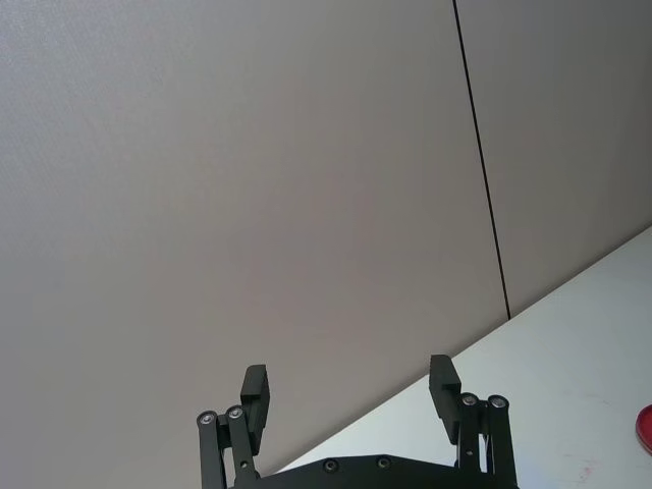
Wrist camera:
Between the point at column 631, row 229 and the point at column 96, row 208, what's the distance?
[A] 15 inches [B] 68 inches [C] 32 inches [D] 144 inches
[C] 32 inches
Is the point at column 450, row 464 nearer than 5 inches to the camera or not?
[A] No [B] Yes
[A] No
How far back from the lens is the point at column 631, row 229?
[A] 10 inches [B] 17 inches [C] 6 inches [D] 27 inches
[D] 27 inches
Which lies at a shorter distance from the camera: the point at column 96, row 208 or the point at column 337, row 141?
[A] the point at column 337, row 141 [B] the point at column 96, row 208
[B] the point at column 96, row 208
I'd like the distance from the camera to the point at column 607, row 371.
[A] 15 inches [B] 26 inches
[A] 15 inches
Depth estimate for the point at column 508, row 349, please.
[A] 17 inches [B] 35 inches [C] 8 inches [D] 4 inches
[A] 17 inches
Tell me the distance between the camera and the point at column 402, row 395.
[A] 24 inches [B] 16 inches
[B] 16 inches
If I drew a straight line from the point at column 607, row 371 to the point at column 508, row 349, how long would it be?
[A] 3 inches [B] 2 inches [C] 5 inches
[A] 3 inches
